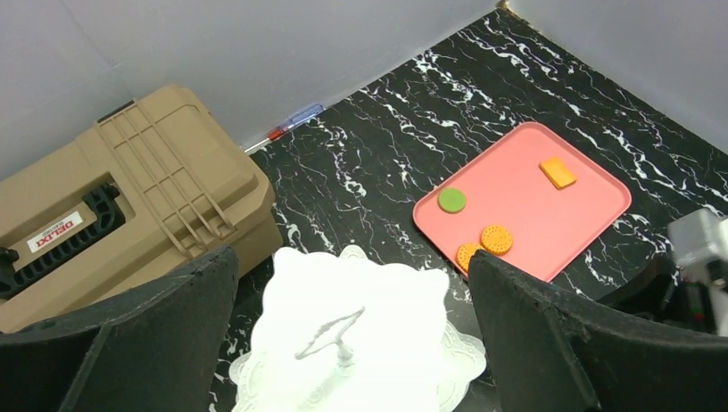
I want to know how far pixel column 365, row 59 is from pixel column 321, row 292. Measure in cm. 57.0 cm
quick check: pixel column 634, row 111 or pixel column 321, row 292 closer to cam? pixel column 321, row 292
Quick sanity check: pixel column 398, row 203 more than 30 cm out from the camera? yes
Please tell me the depth of pixel column 200, row 393 as seen from the camera. Measure in cm. 11.3 cm
